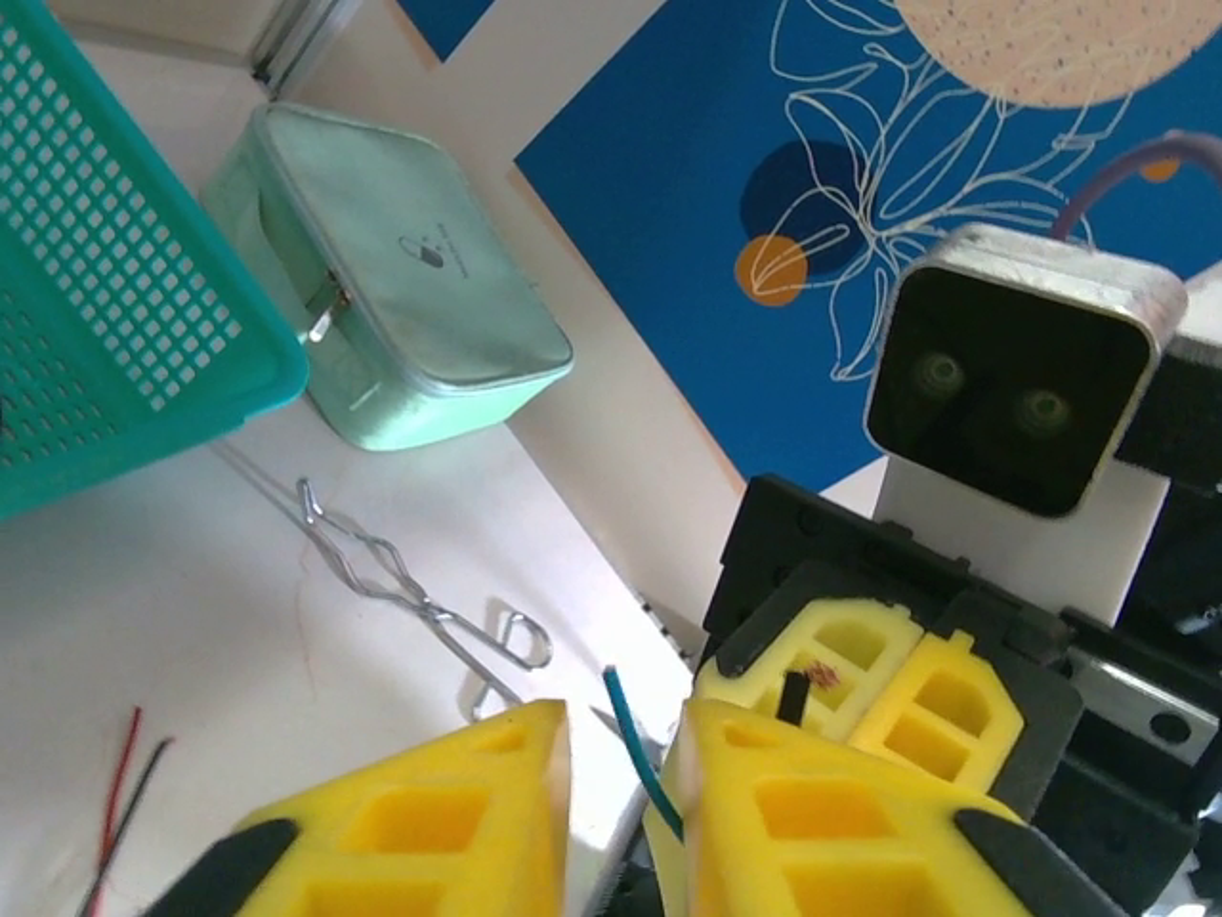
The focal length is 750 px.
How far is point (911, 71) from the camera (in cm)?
56.3
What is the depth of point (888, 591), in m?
0.144
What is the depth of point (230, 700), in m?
0.387
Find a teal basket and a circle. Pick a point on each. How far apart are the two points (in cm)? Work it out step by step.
Teal basket: pixel (142, 342), depth ≈ 41.4 cm
Circle: pixel (770, 268), depth ≈ 64.4 cm
Offset in the image plane ≈ 41.0 cm
Depth offset = 64.4 - 41.4 = 23.0 cm
Distance = sqrt(offset in the image plane^2 + depth offset^2) = sqrt(41.0^2 + 23.0^2) = 47.0 cm
